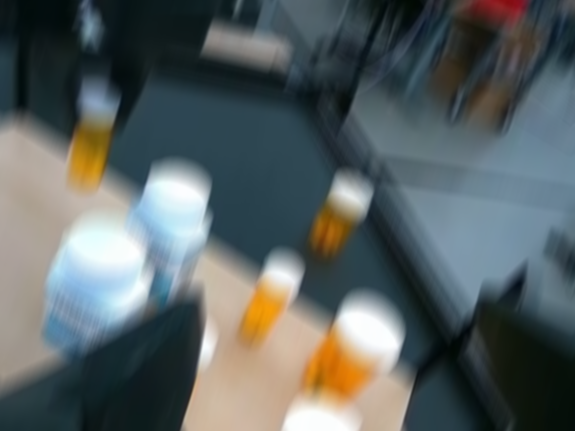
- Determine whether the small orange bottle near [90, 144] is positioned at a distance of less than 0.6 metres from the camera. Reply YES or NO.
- YES.
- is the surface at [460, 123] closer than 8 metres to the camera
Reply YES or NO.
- YES.
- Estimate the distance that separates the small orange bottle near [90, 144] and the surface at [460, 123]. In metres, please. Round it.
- 3.56 metres.
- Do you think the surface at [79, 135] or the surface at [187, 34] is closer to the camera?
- The surface at [187, 34].
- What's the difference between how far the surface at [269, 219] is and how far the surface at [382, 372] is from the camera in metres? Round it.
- 0.15 metres.
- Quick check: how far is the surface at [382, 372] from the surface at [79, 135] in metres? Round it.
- 0.27 metres.
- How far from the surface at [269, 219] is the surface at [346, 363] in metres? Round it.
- 0.24 metres.
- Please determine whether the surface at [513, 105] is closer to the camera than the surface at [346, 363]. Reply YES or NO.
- NO.
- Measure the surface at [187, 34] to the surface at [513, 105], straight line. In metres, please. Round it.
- 4.11 metres.
